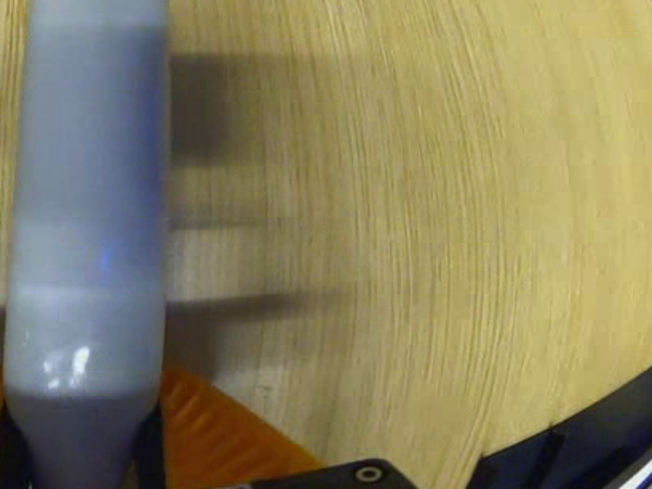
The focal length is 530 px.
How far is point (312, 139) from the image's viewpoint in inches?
7.07

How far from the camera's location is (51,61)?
92mm

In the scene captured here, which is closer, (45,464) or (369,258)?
(45,464)

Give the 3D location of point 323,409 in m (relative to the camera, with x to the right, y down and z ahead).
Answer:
(0.005, 0.070, 0.188)

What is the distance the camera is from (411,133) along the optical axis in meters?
0.198

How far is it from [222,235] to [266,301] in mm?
30

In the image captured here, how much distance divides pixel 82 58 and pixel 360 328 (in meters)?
0.143

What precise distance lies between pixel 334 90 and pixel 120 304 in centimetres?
12.2

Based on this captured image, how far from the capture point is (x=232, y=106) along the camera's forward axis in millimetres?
168

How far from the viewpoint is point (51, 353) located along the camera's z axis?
96 mm

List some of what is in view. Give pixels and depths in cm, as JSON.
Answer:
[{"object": "white broom", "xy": [87, 174], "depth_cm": 9.7}]

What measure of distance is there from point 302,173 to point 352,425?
112 mm

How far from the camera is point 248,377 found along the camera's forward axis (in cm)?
17.4

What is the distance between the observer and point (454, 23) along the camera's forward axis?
0.697ft

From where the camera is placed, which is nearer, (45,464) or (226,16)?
(45,464)

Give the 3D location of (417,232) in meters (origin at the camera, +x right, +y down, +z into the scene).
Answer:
(0.037, -0.004, 0.200)

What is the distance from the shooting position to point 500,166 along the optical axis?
219mm

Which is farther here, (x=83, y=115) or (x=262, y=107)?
(x=262, y=107)
